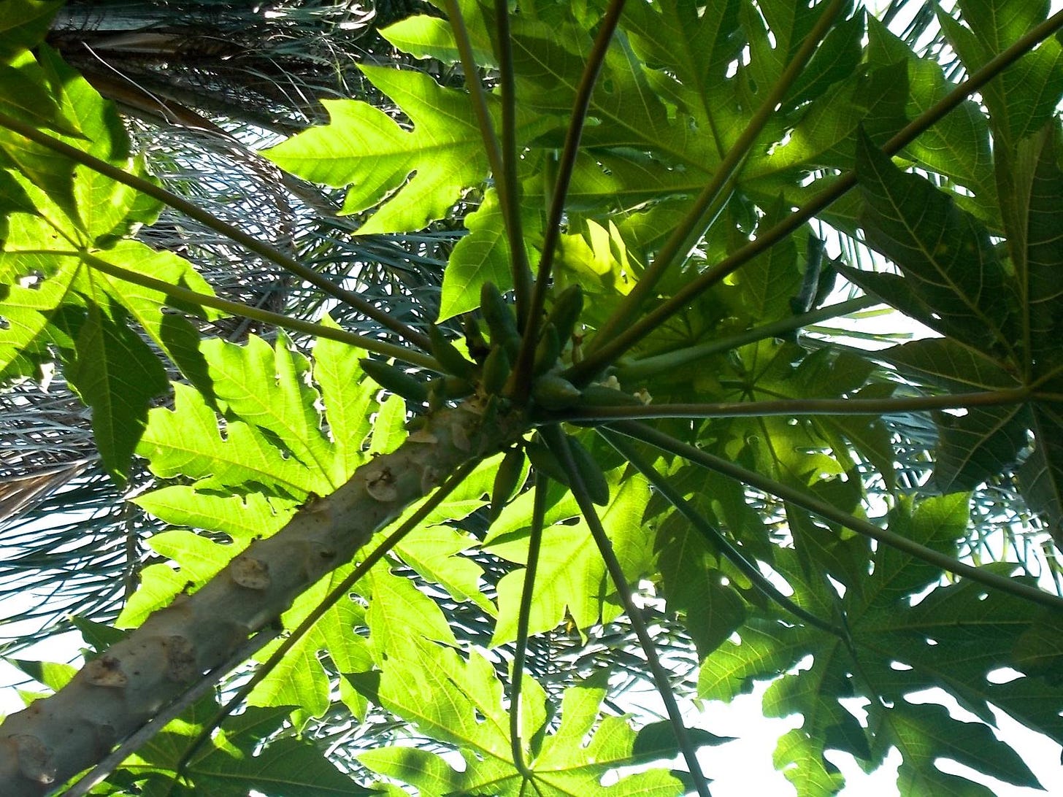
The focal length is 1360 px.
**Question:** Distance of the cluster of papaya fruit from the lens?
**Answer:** 1.65m.

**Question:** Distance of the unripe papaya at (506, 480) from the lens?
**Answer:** 1.71m.

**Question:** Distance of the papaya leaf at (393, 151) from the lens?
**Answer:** 1.95m.

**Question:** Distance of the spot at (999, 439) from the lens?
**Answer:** 1.68m.

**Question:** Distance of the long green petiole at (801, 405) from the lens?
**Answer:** 1.56m.

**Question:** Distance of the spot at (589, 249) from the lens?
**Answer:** 1.97m.

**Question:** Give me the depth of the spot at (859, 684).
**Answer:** 2.00m.

